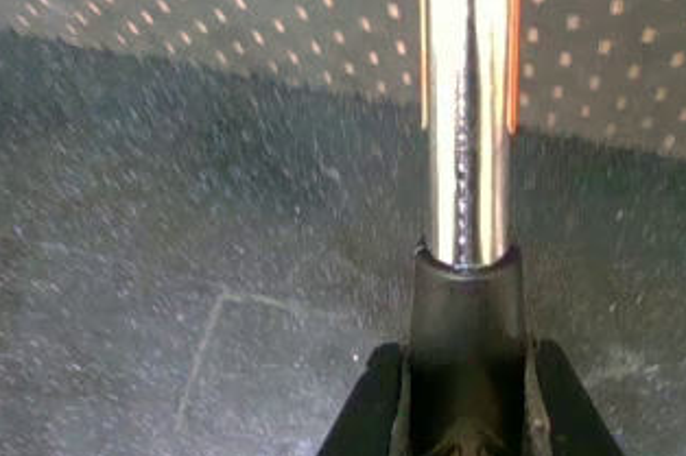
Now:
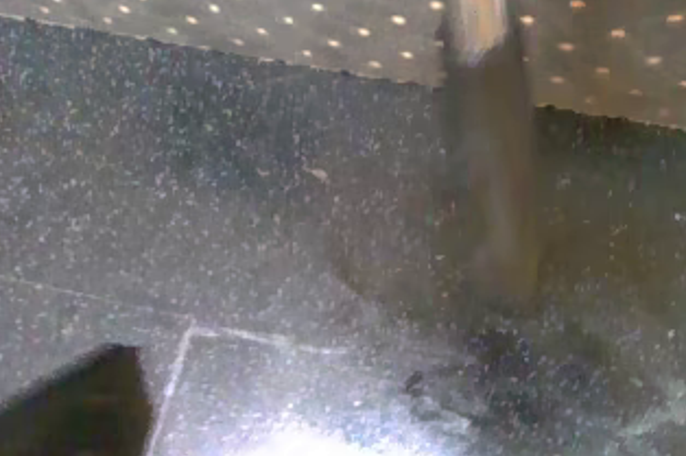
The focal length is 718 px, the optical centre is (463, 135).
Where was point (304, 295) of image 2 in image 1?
[316, 270]
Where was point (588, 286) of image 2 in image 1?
[547, 269]
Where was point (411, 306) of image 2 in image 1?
[403, 281]
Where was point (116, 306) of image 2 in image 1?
[163, 275]
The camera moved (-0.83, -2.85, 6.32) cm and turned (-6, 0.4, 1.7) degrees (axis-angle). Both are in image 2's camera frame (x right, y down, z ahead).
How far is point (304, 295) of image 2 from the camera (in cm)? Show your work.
In image 1: (316, 270)
Lens distortion: small
Without the rotation = (316, 270) rotated by (6, -0.4, -1.7) degrees = (316, 198)
Parallax in y = 198 - 295 = -97 px
Pixels from centre = 198 - 135 = 63 px
Depth = (focal length * move down - pixels from centre * move ahead) / parallax = (718 * (-2.85) - 63 * 6.32) / (-97) = (-2046.3 - 398.16) / (-97) = -2444.46 / (-97) = 25.2 cm
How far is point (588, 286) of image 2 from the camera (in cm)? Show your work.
In image 1: (547, 269)
Lens distortion: small
Without the rotation = (547, 269) rotated by (6, -0.4, -1.7) degrees = (544, 190)
Parallax in y = 190 - 286 = -96 px
Pixels from centre = 190 - 135 = 55 px
Depth = (focal length * move down - pixels from centre * move ahead) / parallax = (718 * (-2.85) - 55 * 6.32) / (-96) = (-2046.3 - 347.6) / (-96) = -2393.9 / (-96) = 24.9 cm
